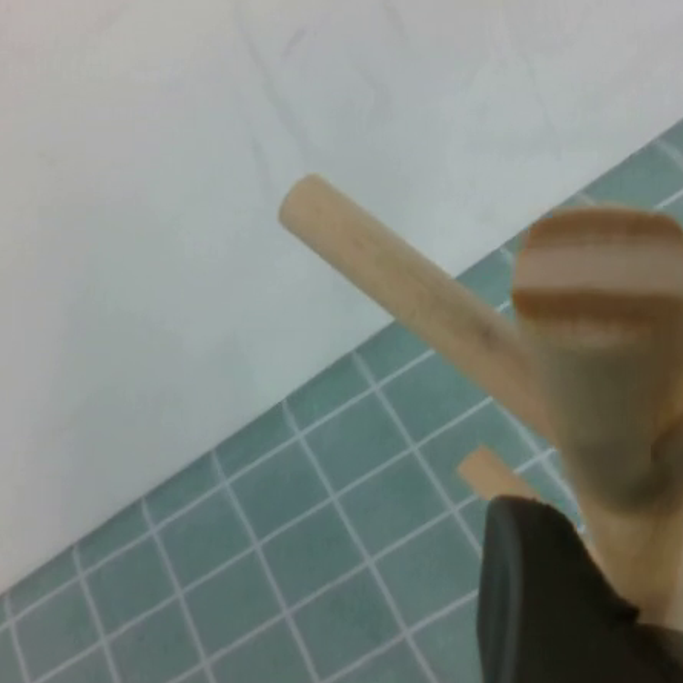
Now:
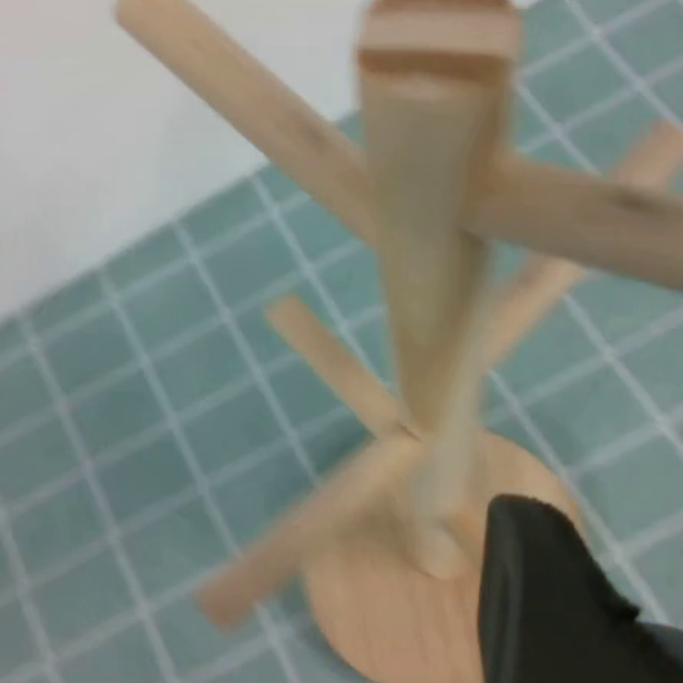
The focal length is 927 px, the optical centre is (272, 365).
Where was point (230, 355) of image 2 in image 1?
[421, 488]
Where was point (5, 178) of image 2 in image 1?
[192, 333]
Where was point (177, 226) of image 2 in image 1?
[354, 356]
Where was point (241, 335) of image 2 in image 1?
[430, 466]
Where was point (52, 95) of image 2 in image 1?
[233, 254]
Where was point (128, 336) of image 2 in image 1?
[315, 472]
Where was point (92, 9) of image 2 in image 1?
[267, 174]
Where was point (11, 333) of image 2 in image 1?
[203, 473]
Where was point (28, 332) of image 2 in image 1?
[218, 472]
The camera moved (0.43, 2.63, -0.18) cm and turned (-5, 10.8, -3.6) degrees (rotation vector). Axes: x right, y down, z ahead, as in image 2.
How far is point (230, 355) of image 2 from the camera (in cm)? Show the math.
Same point in image 1: (421, 488)
Lens distortion: small
Without the rotation = (421, 488) rotated by (5, -10.8, 3.6) degrees = (239, 409)
Disparity in y = 409 − 355 = 54 px
Pixels from centre = 409 − 365 = 44 px
Depth = (focal length × move down − pixels from centre × move ahead) / disparity = (927 × 2.63 − 44 × (-0.18)) / 54 = (2438.01 − (-7.92)) / 54 = 2445.93 / 54 = 45.3 cm
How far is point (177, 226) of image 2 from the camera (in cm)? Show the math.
Same point in image 1: (354, 356)
Lens distortion: small
Without the rotation = (354, 356) rotated by (5, -10.8, 3.6) degrees = (182, 274)
Disparity in y = 274 − 226 = 48 px
Pixels from centre = 274 − 365 = -91 px
Depth = (focal length × move down − pixels from centre × move ahead) / disparity = (927 × 2.63 − (-91) × (-0.18)) / 48 = (2438.01 − 16.38) / 48 = 2421.63 / 48 = 50.5 cm
